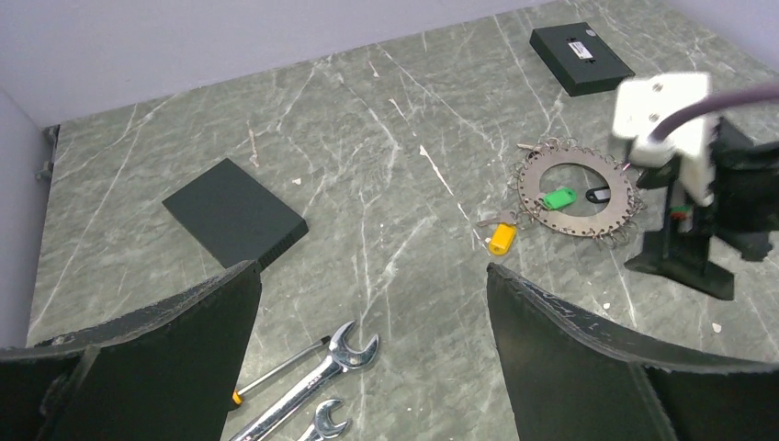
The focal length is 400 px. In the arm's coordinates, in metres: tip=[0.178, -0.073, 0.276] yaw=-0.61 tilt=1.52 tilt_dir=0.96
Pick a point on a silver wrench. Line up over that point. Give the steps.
Silver wrench: pixel (344, 360)
Going straight down, the gripper lands at: (384, 413)
Gap right in the image ~ -0.040 m
Gap up in the image ~ 0.047 m
Image right, in the arm's axes = (cos(yaw), sin(yaw)) = (cos(-0.61), sin(-0.61)) = (0.820, -0.573)
Image up, in the arm's axes = (-sin(yaw), cos(yaw)) = (0.573, 0.820)
Move = gap right * image right + gap up * image up = -0.040 * (0.820, -0.573) + 0.047 * (0.573, 0.820) = (-0.006, 0.061) m
New position = tip + move = (0.178, -0.073) + (-0.006, 0.061) = (0.172, -0.012) m
Length of the move = sqrt((-0.006)**2 + 0.061**2) = 0.061 m
Lined up already (within 0.02 m)? 0.061 >= 0.02, so no
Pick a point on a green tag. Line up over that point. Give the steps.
Green tag: pixel (560, 197)
Going straight down, the gripper lands at: (384, 413)
Gap right in the image ~ 0.216 m
Gap up in the image ~ 0.246 m
Image right, in the arm's axes = (cos(yaw), sin(yaw)) = (cos(-0.61), sin(-0.61)) = (0.820, -0.573)
Image up, in the arm's axes = (-sin(yaw), cos(yaw)) = (0.573, 0.820)
Move = gap right * image right + gap up * image up = 0.216 * (0.820, -0.573) + 0.246 * (0.573, 0.820) = (0.318, 0.078) m
New position = tip + move = (0.178, -0.073) + (0.318, 0.078) = (0.496, 0.005) m
Length of the move = sqrt(0.318**2 + 0.078**2) = 0.327 m
Lined up already (within 0.02 m)? 0.327 >= 0.02, so no
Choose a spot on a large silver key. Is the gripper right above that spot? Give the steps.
Large silver key: pixel (507, 216)
Going straight down, the gripper lands at: (384, 413)
Gap right in the image ~ 0.146 m
Gap up in the image ~ 0.222 m
Image right, in the arm's axes = (cos(yaw), sin(yaw)) = (cos(-0.61), sin(-0.61)) = (0.820, -0.573)
Image up, in the arm's axes = (-sin(yaw), cos(yaw)) = (0.573, 0.820)
Move = gap right * image right + gap up * image up = 0.146 * (0.820, -0.573) + 0.222 * (0.573, 0.820) = (0.247, 0.098) m
New position = tip + move = (0.178, -0.073) + (0.247, 0.098) = (0.425, 0.025) m
Length of the move = sqrt(0.247**2 + 0.098**2) = 0.266 m
Lined up (within 0.02 m)? 0.266 >= 0.02, so no
